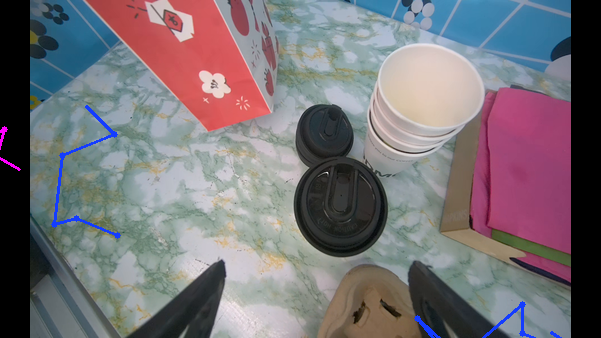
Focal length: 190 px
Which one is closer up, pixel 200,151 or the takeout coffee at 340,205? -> Looking at pixel 200,151 and the takeout coffee at 340,205, what sits nearer the lens is the takeout coffee at 340,205.
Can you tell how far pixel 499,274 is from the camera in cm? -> In this image, the depth of pixel 499,274 is roughly 24.4 cm.
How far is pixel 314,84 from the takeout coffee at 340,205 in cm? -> Pixel 314,84 and the takeout coffee at 340,205 sit about 28.1 cm from each other.
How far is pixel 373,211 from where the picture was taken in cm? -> The distance from the camera to pixel 373,211 is 16.4 cm.
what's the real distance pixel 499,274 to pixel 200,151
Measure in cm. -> Measured in 3D, the distance from pixel 499,274 to pixel 200,151 is 47.9 cm.
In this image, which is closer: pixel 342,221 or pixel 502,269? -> Of the two, pixel 342,221 and pixel 502,269, the one nearest the camera is pixel 342,221.
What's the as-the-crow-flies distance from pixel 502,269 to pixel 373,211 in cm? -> Measured point to point, pixel 502,269 and pixel 373,211 are 22.8 cm apart.
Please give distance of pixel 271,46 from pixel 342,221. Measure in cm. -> The Euclidean distance from pixel 271,46 to pixel 342,221 measures 30.9 cm.
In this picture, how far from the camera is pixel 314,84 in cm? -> Looking through the camera, pixel 314,84 is about 37.8 cm away.
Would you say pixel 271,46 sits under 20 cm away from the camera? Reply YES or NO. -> NO.
